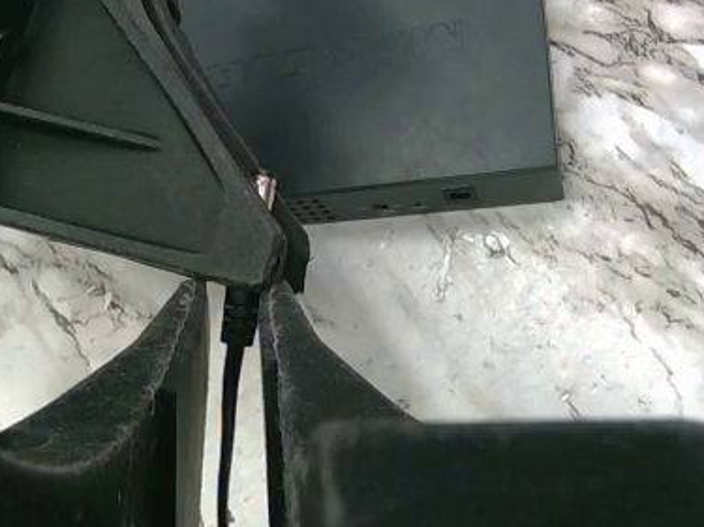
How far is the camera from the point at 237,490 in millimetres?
235

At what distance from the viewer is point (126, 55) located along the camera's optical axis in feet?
0.494

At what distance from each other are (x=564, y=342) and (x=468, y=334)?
0.088ft

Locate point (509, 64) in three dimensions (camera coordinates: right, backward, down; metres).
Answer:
(0.046, -0.220, -0.059)

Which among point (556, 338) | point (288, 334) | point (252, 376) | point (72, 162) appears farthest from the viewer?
point (252, 376)

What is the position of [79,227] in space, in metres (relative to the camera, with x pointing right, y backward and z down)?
(-0.055, -0.144, -0.007)

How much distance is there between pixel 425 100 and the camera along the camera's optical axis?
22.6 cm

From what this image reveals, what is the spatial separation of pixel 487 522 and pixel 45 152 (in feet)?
0.473

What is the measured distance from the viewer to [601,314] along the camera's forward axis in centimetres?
21.7

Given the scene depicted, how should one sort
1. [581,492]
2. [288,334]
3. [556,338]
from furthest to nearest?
1. [556,338]
2. [288,334]
3. [581,492]

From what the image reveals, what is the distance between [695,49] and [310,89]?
0.118 metres

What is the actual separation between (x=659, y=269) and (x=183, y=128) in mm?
141

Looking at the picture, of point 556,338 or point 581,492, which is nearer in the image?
point 581,492

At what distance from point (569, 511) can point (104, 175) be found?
0.439ft

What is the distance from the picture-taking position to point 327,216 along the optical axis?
245 mm

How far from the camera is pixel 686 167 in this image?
22.1cm

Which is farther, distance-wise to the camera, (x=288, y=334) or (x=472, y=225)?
(x=472, y=225)

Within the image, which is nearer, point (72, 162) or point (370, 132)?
point (72, 162)

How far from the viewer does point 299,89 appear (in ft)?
0.794

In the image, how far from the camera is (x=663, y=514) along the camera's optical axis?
3.3 cm

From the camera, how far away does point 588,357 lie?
0.215 metres

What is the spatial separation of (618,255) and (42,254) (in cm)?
21.4

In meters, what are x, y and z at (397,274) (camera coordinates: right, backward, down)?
(0.014, -0.239, 0.003)
